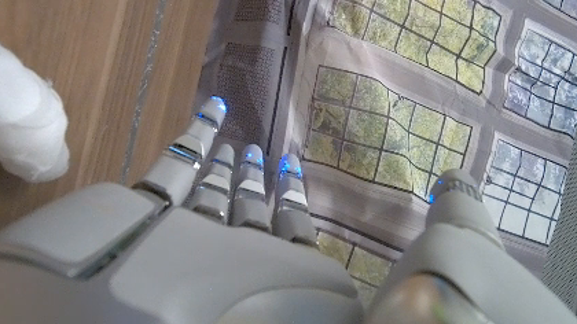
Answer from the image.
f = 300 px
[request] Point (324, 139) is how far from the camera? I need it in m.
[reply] Roughly 0.569 meters from the viewpoint.
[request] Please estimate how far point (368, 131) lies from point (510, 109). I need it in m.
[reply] I get 0.344 meters.
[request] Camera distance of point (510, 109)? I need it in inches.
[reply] 25.4 inches, roughly.
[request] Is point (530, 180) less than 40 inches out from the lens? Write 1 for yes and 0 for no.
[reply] 1
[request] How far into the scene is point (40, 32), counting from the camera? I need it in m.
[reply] It's about 0.160 meters away.
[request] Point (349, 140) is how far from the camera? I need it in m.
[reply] 0.548 meters from the camera.
